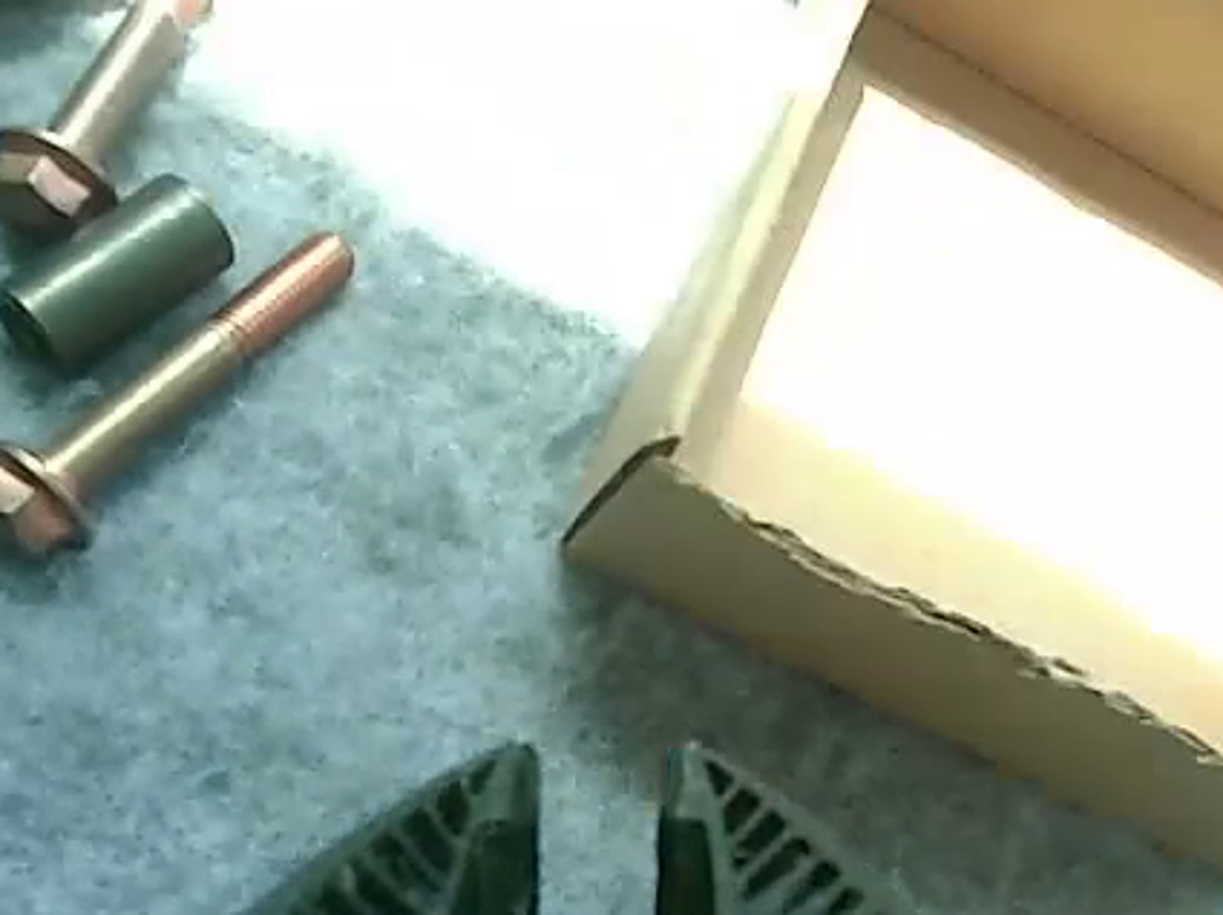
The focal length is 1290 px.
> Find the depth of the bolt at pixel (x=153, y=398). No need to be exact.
20 centimeters
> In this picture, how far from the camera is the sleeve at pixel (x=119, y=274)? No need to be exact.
20 centimeters
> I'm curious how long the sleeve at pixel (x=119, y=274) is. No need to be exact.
4 centimeters
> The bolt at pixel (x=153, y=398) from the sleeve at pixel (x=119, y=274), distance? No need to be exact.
2 centimeters
